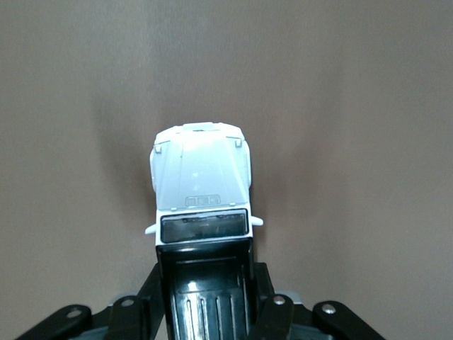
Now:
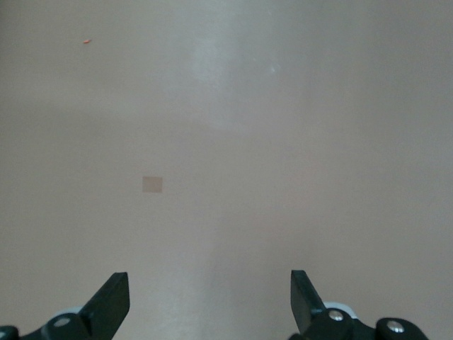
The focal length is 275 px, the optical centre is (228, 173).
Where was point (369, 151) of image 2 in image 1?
out of view
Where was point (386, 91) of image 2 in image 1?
out of view
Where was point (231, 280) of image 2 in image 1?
out of view
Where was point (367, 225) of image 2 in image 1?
[402, 158]
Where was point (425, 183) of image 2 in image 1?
out of view
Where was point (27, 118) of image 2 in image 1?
out of view
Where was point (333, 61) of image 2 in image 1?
out of view
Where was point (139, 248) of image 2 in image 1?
out of view
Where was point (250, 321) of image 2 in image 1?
out of view
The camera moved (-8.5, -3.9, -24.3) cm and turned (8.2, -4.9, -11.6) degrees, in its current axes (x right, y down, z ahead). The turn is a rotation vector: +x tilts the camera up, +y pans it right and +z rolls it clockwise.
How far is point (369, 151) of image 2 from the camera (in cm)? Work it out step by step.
Same point in image 1: out of view, so can't triangulate
Depth ≈ 39.9 cm
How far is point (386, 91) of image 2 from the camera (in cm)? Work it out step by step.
Same point in image 1: out of view, so can't triangulate
Depth ≈ 39.6 cm
